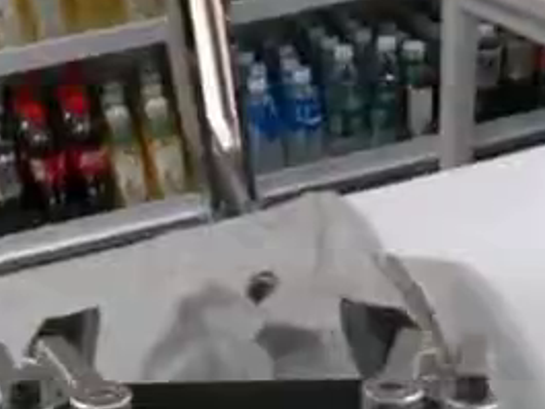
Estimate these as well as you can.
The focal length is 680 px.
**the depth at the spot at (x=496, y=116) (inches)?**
~52.7 in

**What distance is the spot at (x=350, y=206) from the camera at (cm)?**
~43.2 cm

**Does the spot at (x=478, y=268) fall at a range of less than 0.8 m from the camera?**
yes

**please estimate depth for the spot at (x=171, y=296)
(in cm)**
~37.4 cm

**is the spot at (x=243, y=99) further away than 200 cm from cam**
no

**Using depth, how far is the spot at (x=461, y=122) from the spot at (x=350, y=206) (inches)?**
~29.5 in

